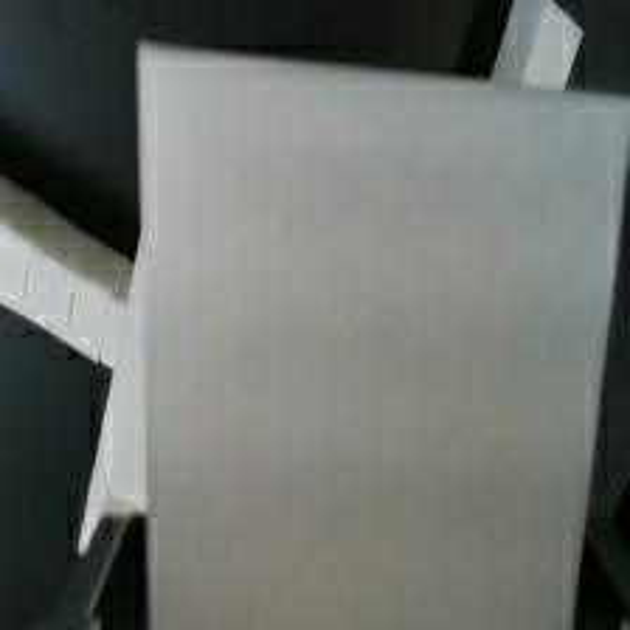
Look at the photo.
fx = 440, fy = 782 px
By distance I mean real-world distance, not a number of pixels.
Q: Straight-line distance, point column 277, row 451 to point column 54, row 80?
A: Roughly 0.204m.
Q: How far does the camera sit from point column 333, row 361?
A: Point column 333, row 361 sits about 0.066m away.
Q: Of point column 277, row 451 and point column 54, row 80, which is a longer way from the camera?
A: Point column 54, row 80, by depth.
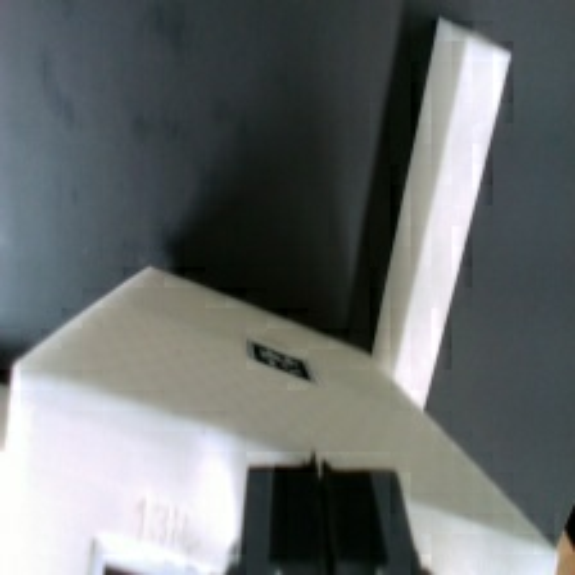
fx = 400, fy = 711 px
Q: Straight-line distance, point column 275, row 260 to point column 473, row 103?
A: Roughly 0.103m.
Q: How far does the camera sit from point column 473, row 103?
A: Point column 473, row 103 sits about 0.173m away.
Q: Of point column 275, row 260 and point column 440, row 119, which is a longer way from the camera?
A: Point column 275, row 260, by depth.
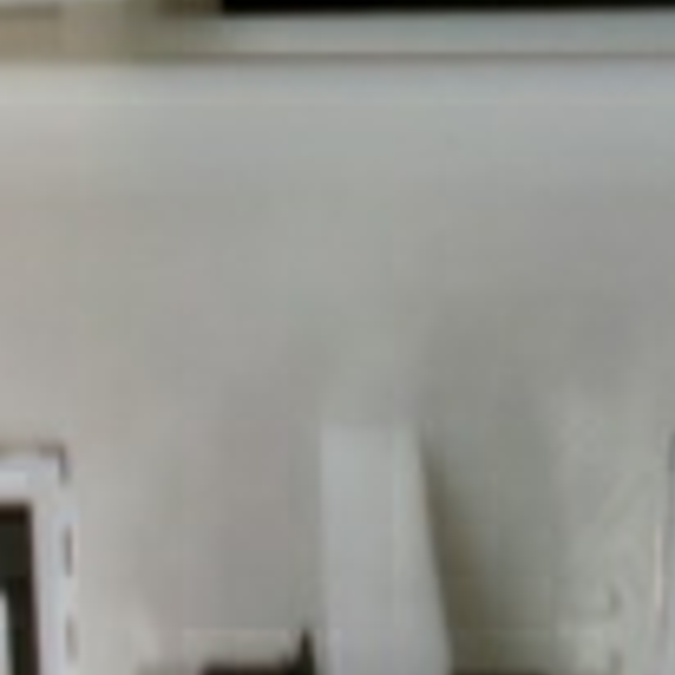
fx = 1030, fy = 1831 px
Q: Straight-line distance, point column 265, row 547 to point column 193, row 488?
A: Roughly 0.008m.
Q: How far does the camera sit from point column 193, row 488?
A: Point column 193, row 488 sits about 0.106m away.
